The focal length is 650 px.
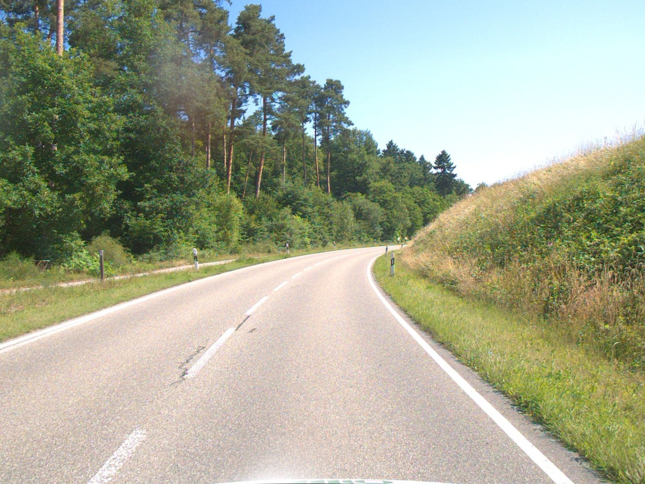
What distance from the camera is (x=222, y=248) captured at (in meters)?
58.3

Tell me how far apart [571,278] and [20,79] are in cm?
2368

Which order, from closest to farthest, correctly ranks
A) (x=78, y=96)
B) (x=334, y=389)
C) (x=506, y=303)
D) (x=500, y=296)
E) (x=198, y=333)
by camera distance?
(x=334, y=389), (x=198, y=333), (x=506, y=303), (x=500, y=296), (x=78, y=96)

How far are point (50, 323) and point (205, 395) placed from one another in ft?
18.4

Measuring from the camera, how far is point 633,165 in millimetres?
15570

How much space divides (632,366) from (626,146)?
42.1 ft

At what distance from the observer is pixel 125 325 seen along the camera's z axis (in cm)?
1077

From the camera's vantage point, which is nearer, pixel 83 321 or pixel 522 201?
pixel 83 321

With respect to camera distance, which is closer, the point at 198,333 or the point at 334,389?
the point at 334,389

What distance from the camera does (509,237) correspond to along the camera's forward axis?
1966 centimetres

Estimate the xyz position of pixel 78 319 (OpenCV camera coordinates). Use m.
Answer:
(-4.33, 1.30, 11.44)

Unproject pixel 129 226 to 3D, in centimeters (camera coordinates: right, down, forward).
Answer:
(-1202, -94, 4023)

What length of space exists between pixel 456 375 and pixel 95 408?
390 centimetres

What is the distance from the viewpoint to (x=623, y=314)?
30.6ft

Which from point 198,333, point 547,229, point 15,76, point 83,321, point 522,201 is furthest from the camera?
point 15,76

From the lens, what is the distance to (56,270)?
91.3ft

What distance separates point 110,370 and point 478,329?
5.52 meters

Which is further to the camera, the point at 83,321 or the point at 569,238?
the point at 569,238

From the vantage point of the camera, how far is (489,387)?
22.6 feet

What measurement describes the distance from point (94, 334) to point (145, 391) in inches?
152

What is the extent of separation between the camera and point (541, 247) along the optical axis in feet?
52.0

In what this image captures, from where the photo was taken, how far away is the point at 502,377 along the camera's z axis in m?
7.09

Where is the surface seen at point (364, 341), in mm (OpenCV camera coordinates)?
(625, 1409, 9680)
